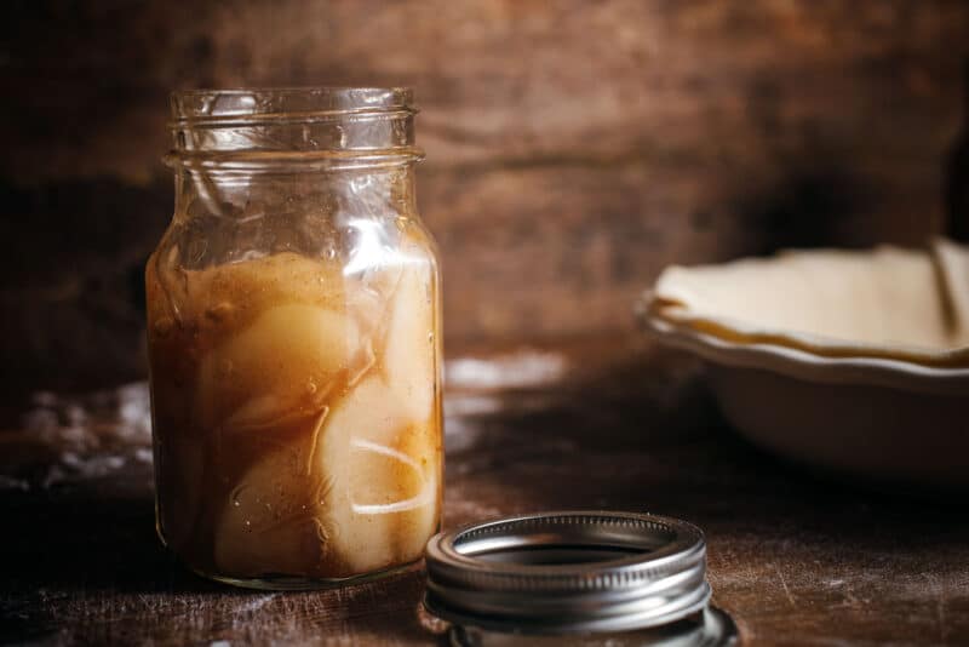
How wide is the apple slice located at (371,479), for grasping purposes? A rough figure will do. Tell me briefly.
Roughly 3 centimetres.
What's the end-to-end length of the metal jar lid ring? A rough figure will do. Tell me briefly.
Approximately 7 centimetres.
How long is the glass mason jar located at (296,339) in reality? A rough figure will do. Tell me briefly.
Probably 14 centimetres.
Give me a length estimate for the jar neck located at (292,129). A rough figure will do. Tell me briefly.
It's about 7 centimetres long.
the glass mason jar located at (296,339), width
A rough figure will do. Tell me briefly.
Best guess: 8 centimetres.
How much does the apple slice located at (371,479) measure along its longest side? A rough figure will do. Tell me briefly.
around 5 centimetres
